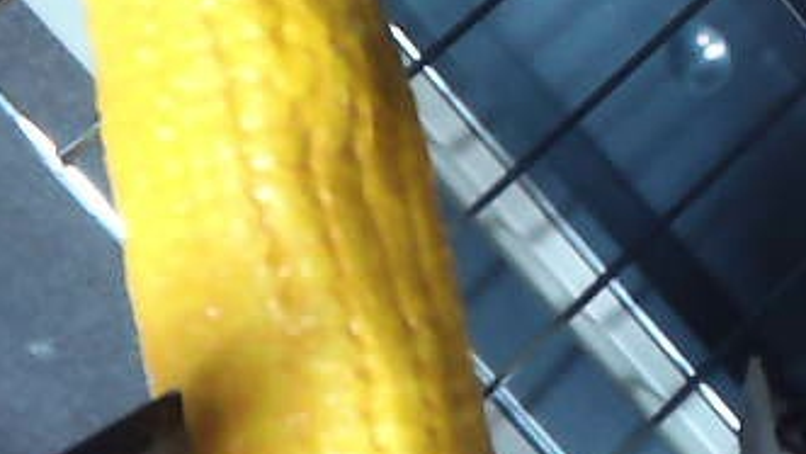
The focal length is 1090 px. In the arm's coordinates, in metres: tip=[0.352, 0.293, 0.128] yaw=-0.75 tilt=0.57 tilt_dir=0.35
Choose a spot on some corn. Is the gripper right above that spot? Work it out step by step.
Corn: pixel (297, 367)
Going straight down, the gripper lands at: (328, 394)
Gap right in the picture ≈ -0.023 m
Gap up in the picture ≈ 0.007 m
Picture right, in the arm's axes = (cos(yaw), sin(yaw)) = (cos(-0.75), sin(-0.75)) = (0.732, -0.682)
Picture up, in the arm's axes = (-sin(yaw), cos(yaw)) = (0.682, 0.732)
Move = gap right · picture right + gap up · picture up = -0.023 · (0.732, -0.682) + 0.007 · (0.682, 0.732) = (-0.012, 0.021) m
New position = tip + move = (0.352, 0.293) + (-0.012, 0.021) = (0.340, 0.314) m
Length of the move = √((-0.012)² + 0.021²) = 0.024 m
Lined up (within 0.02 m)? 0.024 ≥ 0.02, so no
